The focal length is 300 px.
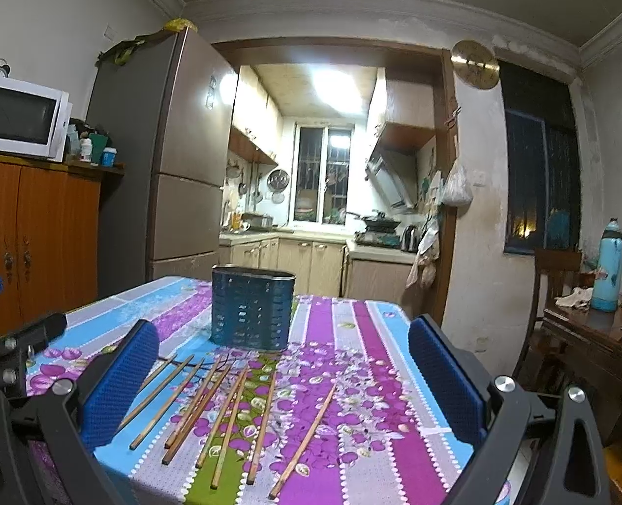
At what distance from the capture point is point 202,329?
576 mm

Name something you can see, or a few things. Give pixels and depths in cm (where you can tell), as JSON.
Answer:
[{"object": "holder", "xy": [251, 313], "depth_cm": 51.0}, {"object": "dark wooden table", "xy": [616, 355]}, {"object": "blue thermos", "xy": [608, 267]}, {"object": "chopsticks", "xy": [223, 414], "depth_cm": 31.7}]

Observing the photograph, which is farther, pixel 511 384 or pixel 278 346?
pixel 278 346

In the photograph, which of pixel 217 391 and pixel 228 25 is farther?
pixel 228 25

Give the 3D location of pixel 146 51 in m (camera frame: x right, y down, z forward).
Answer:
(-0.749, -0.938, 1.019)

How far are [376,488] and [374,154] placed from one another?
271.4 centimetres

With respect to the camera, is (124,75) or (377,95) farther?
(377,95)

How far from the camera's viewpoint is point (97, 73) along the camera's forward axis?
109.7cm

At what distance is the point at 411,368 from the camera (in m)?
0.49

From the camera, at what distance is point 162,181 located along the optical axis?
1054 millimetres

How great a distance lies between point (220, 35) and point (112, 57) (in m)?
0.83

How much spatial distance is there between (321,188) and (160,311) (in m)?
3.46

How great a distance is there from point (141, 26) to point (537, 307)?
121.70 inches

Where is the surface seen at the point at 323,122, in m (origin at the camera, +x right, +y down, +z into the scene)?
(0.185, -1.737, 3.782)

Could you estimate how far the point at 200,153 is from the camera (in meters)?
1.29

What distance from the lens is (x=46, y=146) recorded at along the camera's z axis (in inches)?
25.47

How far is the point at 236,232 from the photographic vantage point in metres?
2.70

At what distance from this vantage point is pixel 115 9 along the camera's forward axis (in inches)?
40.31
